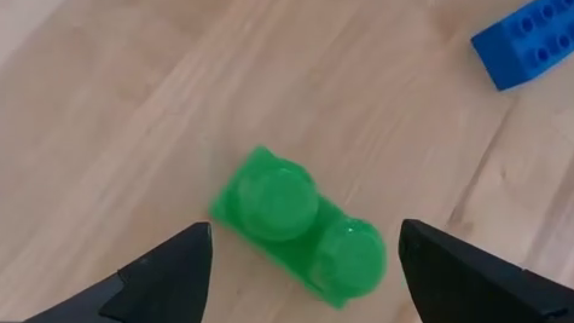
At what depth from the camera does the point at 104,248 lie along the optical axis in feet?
0.46

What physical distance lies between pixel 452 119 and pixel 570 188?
0.08m

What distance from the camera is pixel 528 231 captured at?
0.20m

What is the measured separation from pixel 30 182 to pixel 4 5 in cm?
6.6

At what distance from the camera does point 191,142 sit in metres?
0.15

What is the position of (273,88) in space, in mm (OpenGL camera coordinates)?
(-6, 31, -167)

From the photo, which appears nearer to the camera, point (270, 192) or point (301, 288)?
point (270, 192)

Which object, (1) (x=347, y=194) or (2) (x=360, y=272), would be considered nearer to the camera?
(2) (x=360, y=272)

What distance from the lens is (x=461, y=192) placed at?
0.624 feet

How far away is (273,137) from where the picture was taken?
0.16 metres

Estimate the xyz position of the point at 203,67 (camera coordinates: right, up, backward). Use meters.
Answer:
(-0.034, 0.038, -0.159)

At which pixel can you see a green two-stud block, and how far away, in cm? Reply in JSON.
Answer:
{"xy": [300, 225], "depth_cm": 12.7}

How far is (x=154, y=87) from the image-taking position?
152mm

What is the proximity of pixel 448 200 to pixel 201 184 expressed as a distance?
116 millimetres

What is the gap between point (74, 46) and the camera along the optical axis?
0.14 meters

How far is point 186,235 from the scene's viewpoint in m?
0.09

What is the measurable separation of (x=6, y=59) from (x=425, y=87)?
0.578 feet

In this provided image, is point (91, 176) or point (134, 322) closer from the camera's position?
point (134, 322)
